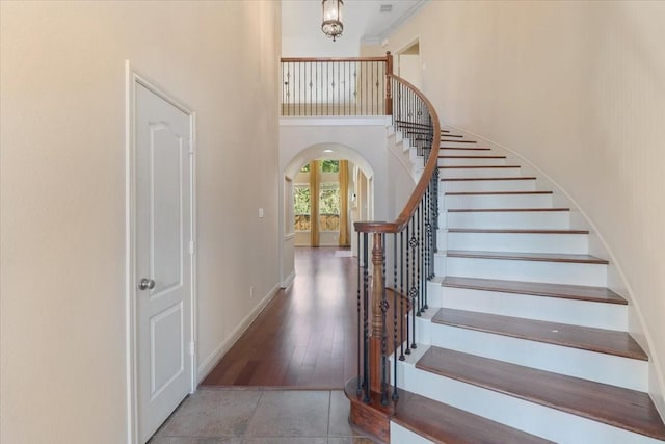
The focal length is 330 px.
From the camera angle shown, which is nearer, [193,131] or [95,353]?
[95,353]

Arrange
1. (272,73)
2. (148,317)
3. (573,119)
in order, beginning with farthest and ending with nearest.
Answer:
1. (272,73)
2. (573,119)
3. (148,317)

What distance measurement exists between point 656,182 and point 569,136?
1.47m

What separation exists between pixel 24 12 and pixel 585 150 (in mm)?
3508

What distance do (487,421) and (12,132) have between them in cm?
239

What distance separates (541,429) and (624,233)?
4.47 ft

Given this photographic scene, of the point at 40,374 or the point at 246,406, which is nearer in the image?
the point at 40,374

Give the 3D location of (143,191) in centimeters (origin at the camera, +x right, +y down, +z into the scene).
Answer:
(-106, -17, 185)

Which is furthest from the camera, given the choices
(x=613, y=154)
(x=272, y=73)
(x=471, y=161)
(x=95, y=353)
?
(x=272, y=73)

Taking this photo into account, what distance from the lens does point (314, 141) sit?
225 inches

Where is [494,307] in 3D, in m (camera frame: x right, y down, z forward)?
(1.11, 0.59, 2.27)

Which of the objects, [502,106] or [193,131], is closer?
[193,131]

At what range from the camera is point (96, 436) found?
1.48 metres

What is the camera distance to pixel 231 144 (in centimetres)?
324

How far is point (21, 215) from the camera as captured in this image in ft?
3.75

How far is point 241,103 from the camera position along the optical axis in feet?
11.7

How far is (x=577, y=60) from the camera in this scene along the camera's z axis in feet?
9.21

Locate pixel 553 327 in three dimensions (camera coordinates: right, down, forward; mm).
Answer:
(1357, 645, 2025)

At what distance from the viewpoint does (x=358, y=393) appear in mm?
2008

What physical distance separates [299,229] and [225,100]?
990 centimetres

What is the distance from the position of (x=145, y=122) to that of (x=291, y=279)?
471 centimetres

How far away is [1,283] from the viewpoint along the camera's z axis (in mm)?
1078

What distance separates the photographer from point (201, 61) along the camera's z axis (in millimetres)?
2566
